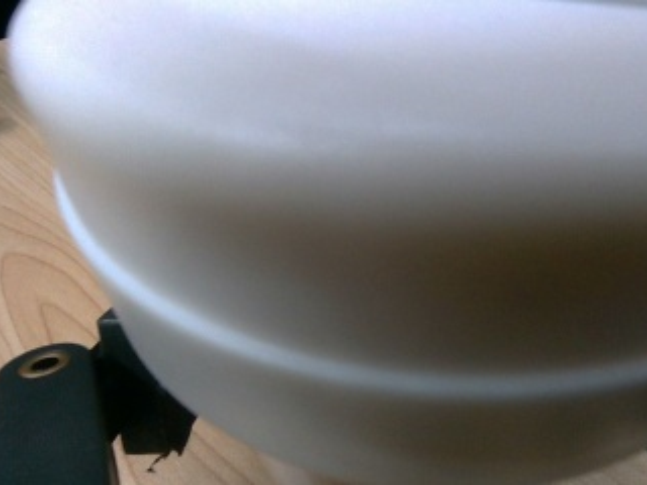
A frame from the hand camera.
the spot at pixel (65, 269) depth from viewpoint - 0.181 m
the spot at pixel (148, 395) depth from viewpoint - 0.079 m
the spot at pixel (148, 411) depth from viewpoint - 0.079 m
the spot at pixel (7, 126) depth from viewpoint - 0.272 m
